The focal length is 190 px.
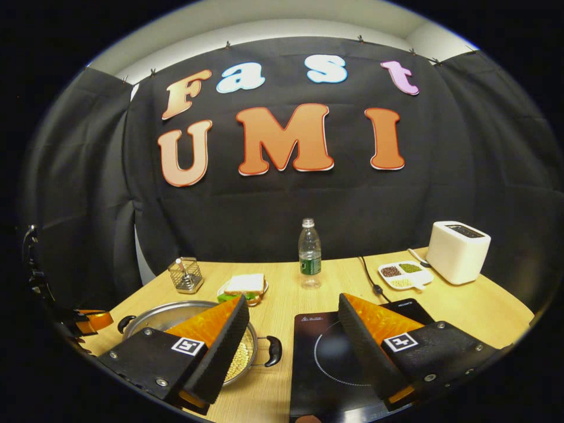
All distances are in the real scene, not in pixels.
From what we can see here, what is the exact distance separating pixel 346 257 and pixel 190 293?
22.77 inches

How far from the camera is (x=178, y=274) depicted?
540mm

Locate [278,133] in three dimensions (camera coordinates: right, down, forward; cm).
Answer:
(-1.4, -32.3, 63.6)

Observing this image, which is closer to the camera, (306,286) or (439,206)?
(306,286)

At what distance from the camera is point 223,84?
23.90 inches

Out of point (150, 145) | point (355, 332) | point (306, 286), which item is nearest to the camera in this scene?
point (355, 332)

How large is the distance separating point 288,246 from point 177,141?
0.678 m

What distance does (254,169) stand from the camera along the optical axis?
664 millimetres

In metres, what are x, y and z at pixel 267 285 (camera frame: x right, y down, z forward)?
(-0.044, 0.245, 0.510)

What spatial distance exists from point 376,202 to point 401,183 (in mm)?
142

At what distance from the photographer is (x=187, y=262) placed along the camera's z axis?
0.545 meters

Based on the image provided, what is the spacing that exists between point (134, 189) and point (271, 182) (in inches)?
26.56

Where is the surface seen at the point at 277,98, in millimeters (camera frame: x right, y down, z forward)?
(-22, -503, 613)

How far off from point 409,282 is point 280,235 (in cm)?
48.0

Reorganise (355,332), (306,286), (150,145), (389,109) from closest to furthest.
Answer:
(355,332) < (306,286) < (389,109) < (150,145)

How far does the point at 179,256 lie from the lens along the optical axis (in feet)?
2.466

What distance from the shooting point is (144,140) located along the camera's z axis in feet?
2.163

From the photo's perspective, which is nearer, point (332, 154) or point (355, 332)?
point (355, 332)

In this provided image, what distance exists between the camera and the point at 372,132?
0.602 metres

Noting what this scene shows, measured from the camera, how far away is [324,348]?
0.218 m

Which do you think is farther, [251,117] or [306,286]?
[251,117]

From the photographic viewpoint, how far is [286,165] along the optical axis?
2.141 ft

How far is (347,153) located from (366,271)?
0.465 metres
